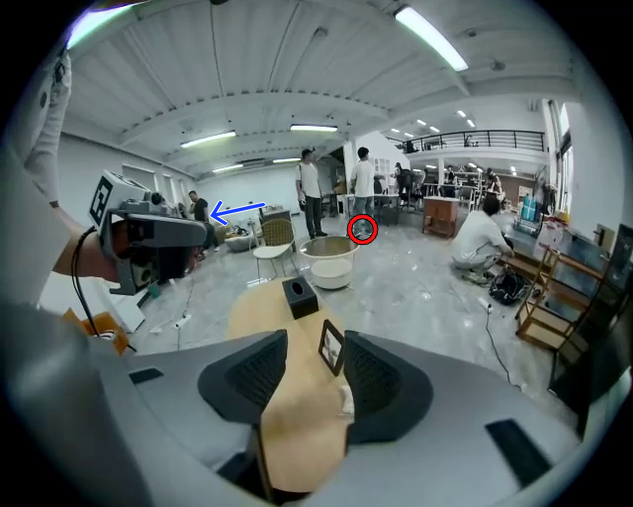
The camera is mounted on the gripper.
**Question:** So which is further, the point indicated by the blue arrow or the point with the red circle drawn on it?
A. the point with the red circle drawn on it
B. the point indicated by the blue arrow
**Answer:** B. the point indicated by the blue arrow

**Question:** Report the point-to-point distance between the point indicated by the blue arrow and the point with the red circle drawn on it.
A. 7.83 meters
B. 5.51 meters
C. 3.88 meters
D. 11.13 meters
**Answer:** B. 5.51 meters

